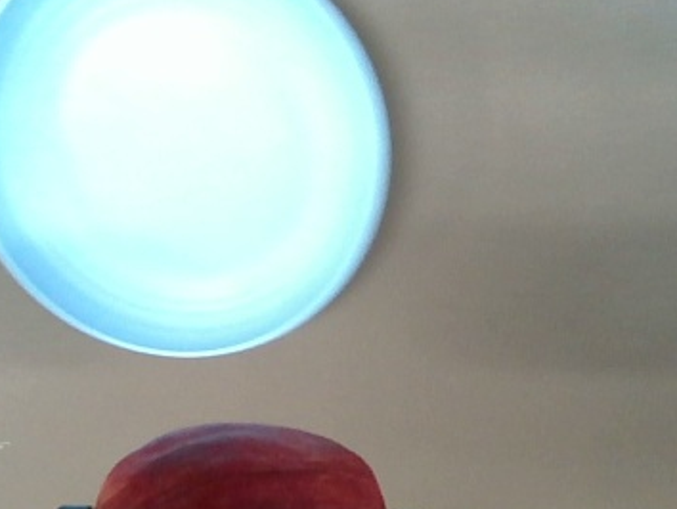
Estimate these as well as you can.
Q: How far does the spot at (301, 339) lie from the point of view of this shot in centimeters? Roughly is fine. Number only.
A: 39
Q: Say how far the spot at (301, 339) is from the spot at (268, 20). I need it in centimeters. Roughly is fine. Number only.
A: 16
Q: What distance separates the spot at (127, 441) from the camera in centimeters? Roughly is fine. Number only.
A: 42
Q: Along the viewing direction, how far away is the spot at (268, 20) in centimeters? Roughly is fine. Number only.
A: 33
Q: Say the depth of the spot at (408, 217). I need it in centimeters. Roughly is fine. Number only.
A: 37
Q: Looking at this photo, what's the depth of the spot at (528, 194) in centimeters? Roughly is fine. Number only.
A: 36
